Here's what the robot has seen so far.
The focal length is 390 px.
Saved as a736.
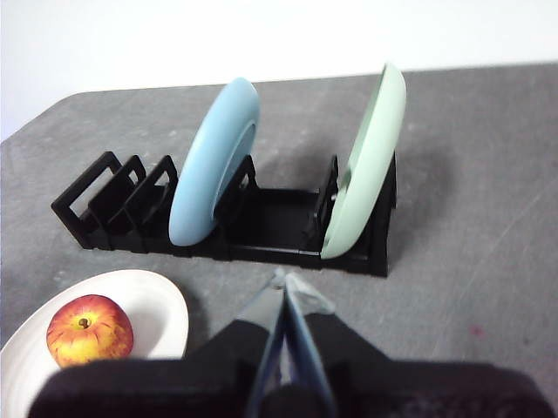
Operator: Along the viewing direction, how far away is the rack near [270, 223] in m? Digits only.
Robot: 0.493
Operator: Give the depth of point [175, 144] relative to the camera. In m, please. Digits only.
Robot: 0.701
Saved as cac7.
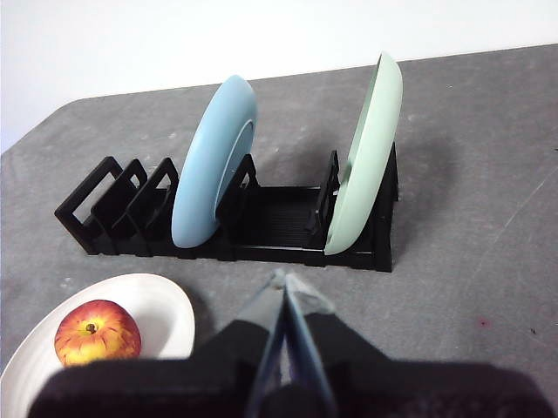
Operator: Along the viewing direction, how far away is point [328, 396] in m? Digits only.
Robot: 0.072
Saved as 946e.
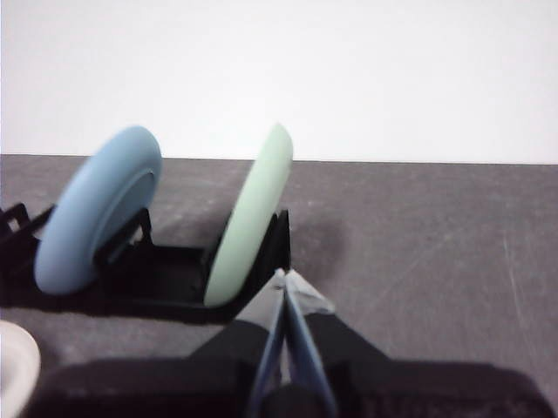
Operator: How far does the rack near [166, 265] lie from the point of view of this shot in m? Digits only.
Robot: 0.497
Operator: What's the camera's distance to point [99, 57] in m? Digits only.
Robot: 0.798
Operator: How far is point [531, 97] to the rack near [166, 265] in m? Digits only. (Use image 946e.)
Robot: 0.672
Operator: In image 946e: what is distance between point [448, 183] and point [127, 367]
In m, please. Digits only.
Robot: 0.696
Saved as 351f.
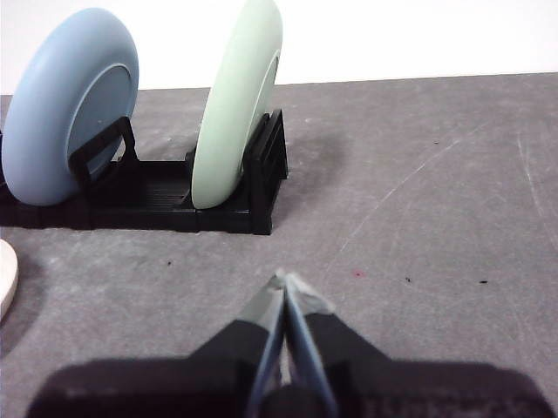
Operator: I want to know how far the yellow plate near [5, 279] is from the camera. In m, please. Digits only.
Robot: 0.308
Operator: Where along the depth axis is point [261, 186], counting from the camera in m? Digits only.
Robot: 0.339
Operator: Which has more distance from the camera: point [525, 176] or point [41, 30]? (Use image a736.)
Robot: point [41, 30]
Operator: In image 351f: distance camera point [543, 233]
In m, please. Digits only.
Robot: 0.328
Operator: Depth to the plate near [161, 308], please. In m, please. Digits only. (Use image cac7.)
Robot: 0.423
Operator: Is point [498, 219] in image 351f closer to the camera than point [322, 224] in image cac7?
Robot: Yes.
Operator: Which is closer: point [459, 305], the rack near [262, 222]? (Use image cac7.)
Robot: point [459, 305]
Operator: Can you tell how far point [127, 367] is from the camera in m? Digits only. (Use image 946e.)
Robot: 0.056
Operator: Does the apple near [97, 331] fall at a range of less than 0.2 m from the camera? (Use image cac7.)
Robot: No.
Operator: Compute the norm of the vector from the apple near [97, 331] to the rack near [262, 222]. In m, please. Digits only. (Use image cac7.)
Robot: 0.219
